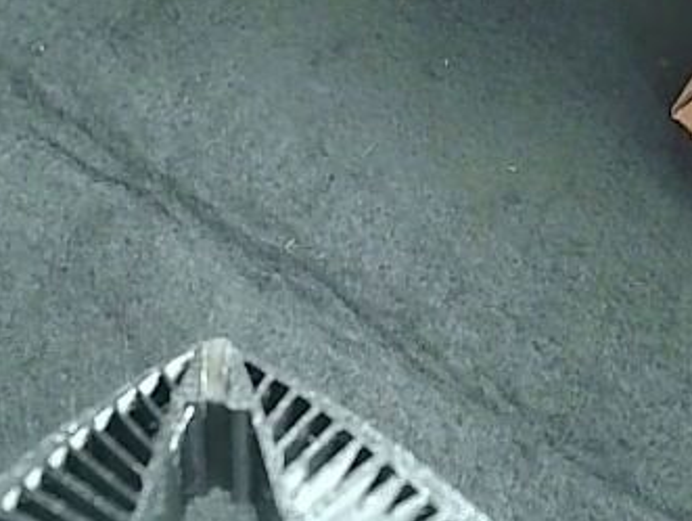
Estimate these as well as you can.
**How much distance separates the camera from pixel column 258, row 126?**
approximately 9.4 inches

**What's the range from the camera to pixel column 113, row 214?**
approximately 8.2 inches

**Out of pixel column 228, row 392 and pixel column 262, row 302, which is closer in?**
pixel column 228, row 392

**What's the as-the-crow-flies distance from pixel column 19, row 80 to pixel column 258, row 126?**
approximately 2.3 inches

